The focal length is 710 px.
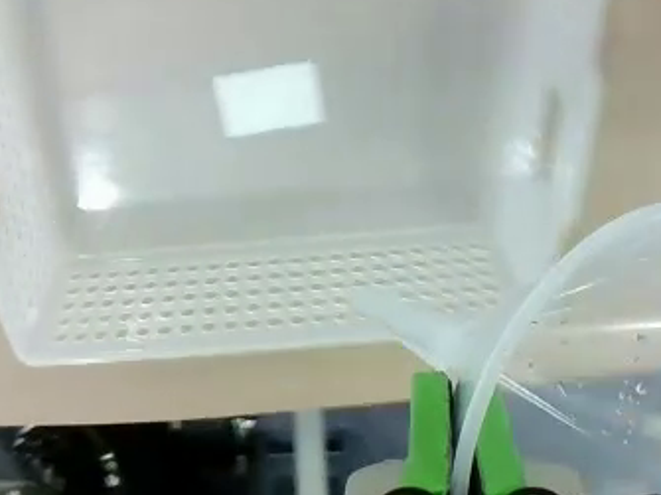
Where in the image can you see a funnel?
(632,344)

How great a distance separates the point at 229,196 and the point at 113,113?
0.081 metres

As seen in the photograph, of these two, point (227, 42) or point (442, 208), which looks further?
point (442, 208)

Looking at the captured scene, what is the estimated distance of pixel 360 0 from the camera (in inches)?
13.30

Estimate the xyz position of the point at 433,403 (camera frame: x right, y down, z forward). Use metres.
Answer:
(0.020, 0.031, 0.137)

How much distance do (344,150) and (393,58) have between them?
60mm

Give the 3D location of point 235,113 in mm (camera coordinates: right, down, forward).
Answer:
(-51, -70, 371)

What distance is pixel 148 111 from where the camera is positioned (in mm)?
367

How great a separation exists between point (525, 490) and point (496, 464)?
0.010 m

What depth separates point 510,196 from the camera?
39.5cm

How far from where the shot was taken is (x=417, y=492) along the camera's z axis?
0.353 feet

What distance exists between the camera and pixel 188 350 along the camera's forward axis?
368mm

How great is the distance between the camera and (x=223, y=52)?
35.0 centimetres

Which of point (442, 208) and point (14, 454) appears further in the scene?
point (14, 454)

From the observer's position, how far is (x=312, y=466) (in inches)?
60.20

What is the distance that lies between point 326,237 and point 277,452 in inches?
54.86

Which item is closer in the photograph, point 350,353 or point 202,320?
point 202,320

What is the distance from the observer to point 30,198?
38.0 centimetres
